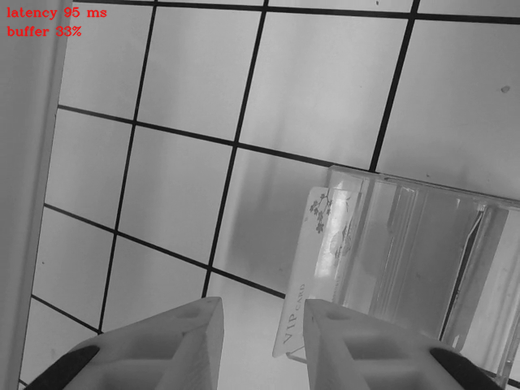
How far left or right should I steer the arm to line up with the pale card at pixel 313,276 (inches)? right by 1.0
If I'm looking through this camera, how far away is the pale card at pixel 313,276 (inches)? 6.6
